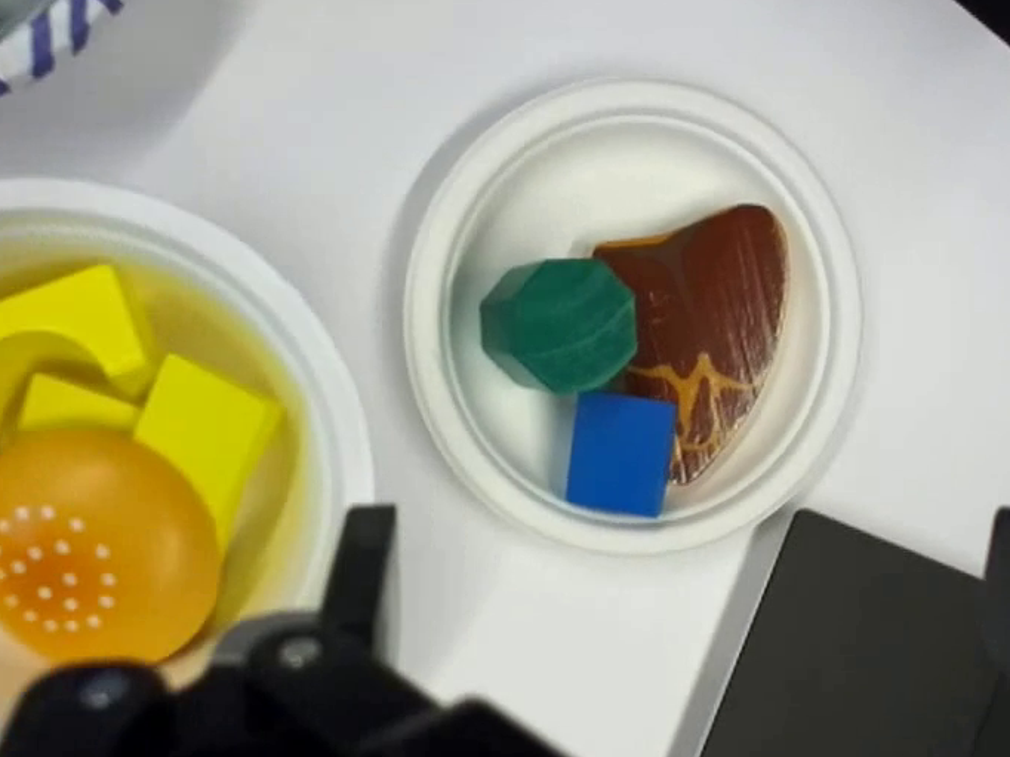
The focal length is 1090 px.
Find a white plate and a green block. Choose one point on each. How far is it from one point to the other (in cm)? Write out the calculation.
White plate: pixel (618, 157), depth ≈ 34.2 cm
Green block: pixel (559, 305), depth ≈ 30.8 cm
Difference across the image ≈ 5.5 cm
Depth difference = 34.2 - 30.8 = 3.4 cm
Total distance = sqrt(difference across the image^2 + depth difference^2) = sqrt(5.5^2 + 3.4^2) = 6.5 cm
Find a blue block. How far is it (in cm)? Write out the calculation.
Location: (618, 446)
Edges: (612, 512), (629, 396)
Size in the image = sqrt((629 - 612)^2 + (512 - 396)^2) = 117 px
Actual size ≈ 3.7 cm
Distance from the camera = focal length * actual size / size in the image = 1090 * 3.7 / 117 = 34.5 cm
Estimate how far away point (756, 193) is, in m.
0.352
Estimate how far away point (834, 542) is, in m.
0.371
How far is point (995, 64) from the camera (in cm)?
37.4
